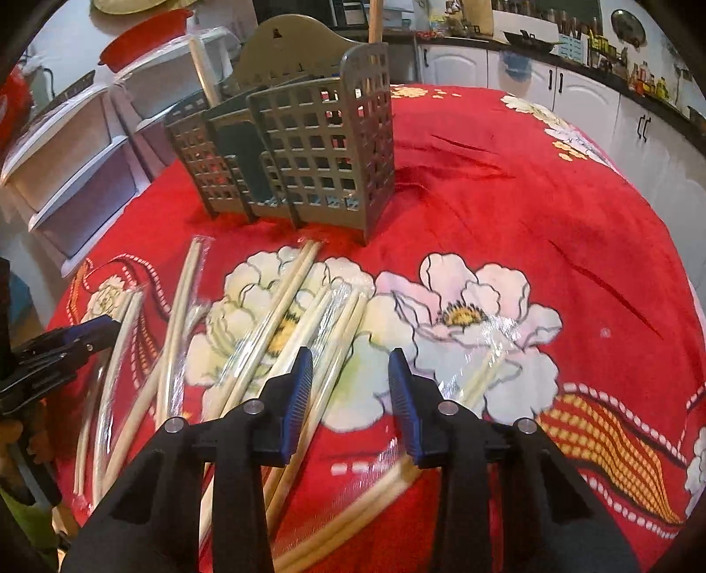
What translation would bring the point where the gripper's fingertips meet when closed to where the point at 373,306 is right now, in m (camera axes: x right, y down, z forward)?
(0.011, -0.028, 0.014)

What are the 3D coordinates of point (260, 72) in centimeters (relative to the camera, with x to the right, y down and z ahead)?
(-7.7, -18.5, 16.5)

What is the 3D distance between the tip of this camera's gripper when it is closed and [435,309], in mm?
51

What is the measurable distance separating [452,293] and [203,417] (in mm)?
147

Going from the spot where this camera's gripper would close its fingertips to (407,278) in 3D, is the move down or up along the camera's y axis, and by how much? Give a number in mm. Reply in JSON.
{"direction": "up", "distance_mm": 43}

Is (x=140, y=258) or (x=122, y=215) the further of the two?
(x=122, y=215)

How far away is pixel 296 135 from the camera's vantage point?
13.6cm

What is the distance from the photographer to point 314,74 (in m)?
0.156

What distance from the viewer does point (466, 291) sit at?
0.452ft

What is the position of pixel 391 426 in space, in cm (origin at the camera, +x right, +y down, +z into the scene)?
(1.7, 5.8, 10.4)

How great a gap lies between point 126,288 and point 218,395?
177mm

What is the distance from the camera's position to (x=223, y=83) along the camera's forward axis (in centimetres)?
18.1

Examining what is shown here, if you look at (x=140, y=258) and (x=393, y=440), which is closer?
(x=393, y=440)

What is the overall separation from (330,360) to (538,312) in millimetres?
113

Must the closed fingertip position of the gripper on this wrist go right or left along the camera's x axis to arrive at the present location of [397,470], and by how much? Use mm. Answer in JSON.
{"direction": "right", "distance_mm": 18}

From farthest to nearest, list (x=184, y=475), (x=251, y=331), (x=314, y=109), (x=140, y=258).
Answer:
(x=140, y=258) → (x=251, y=331) → (x=314, y=109) → (x=184, y=475)

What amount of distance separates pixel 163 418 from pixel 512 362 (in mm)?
182

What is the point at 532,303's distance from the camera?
12.4 centimetres

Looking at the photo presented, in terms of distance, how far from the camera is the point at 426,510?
3.01 inches

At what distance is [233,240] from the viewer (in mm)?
199

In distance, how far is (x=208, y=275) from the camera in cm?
17.8

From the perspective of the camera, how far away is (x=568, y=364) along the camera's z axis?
0.323 ft

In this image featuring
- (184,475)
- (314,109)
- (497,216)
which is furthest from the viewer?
(497,216)

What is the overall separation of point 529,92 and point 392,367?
1712mm

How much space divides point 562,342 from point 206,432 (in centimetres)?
15.8

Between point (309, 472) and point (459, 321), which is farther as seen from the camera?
point (459, 321)

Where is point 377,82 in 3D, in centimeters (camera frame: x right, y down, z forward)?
(1.6, -12.4, 12.7)
